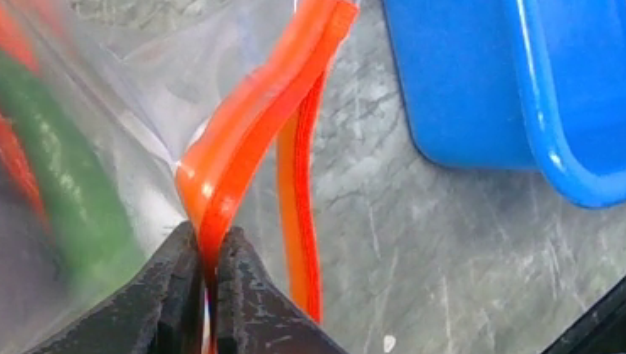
Tell me the distance from the viewpoint to point <334, 300>.
Approximately 422 mm

Tell me the distance from the viewpoint to point <85, 241>.
Approximately 289 mm

Along the viewing direction, how far away is point <34, 156>?
Approximately 286 mm

How far is point <173, 44> to point <476, 121>?
Approximately 167 mm

